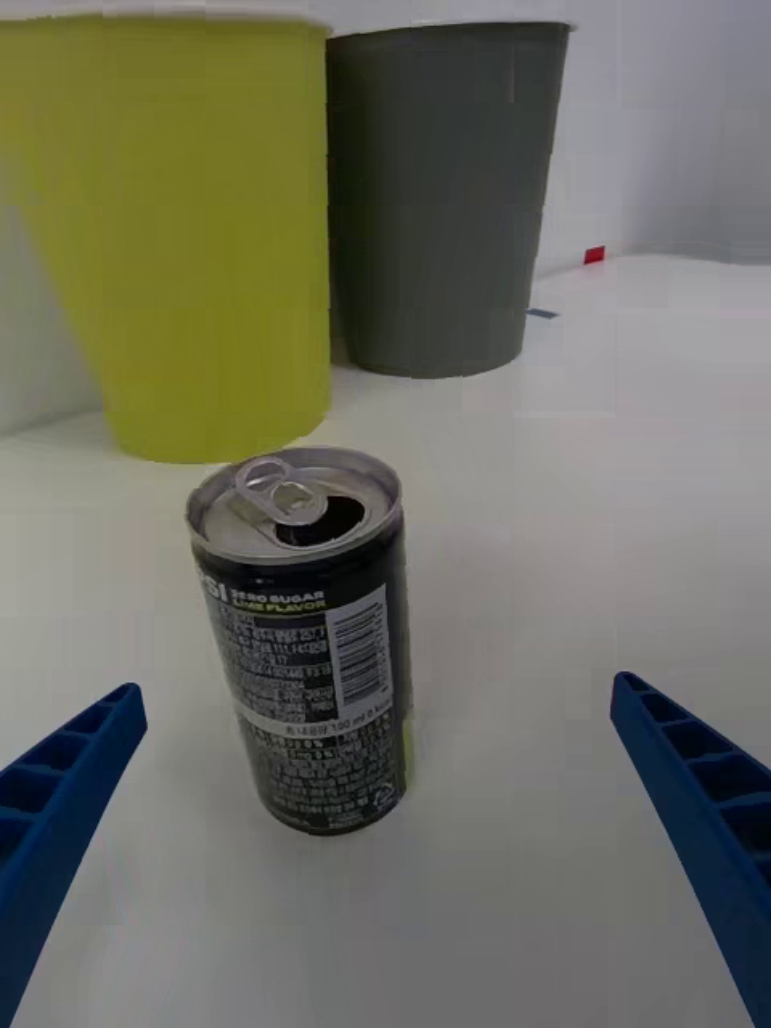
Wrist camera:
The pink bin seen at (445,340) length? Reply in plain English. I don't see the pink bin anywhere in the frame.
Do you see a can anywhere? Yes
